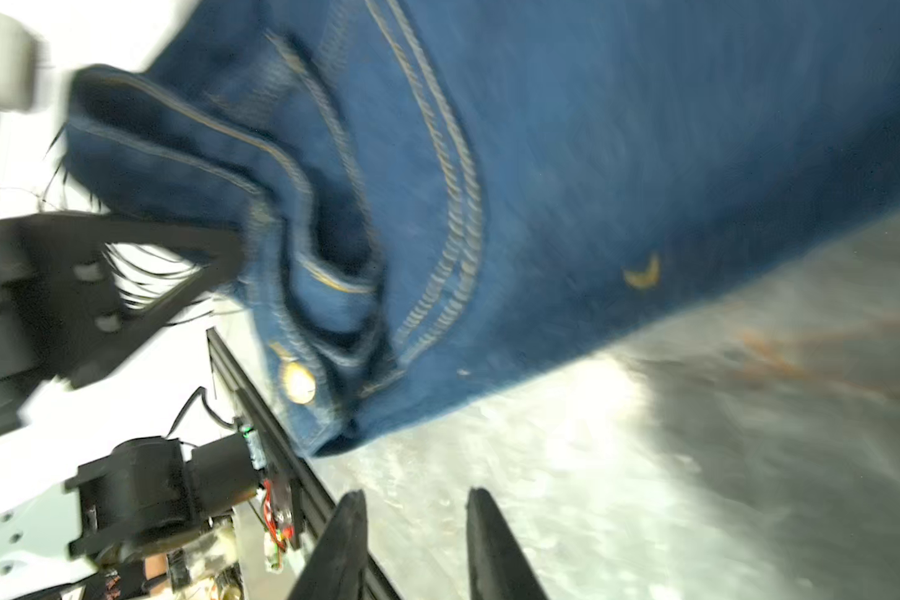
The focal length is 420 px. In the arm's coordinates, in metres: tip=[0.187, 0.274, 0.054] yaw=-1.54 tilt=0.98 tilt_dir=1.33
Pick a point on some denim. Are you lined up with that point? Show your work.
Denim: pixel (515, 122)
Going straight down, the gripper lands at: (556, 436)
Gap right in the image ≈ -0.011 m
Gap up in the image ≈ 0.081 m
Image right, in the arm's axes = (cos(yaw), sin(yaw)) = (cos(-1.54), sin(-1.54)) = (0.031, -1.000)
Image up, in the arm's axes = (-sin(yaw), cos(yaw)) = (1.000, 0.031)
Move = gap right * image right + gap up * image up = -0.011 * (0.031, -1.000) + 0.081 * (1.000, 0.031) = (0.081, 0.014) m
New position = tip + move = (0.187, 0.274) + (0.081, 0.014) = (0.268, 0.288) m
Length of the move = sqrt(0.081^2 + 0.014^2) = 0.082 m
Lined up (within 0.02 m)? 0.082 >= 0.02, so no
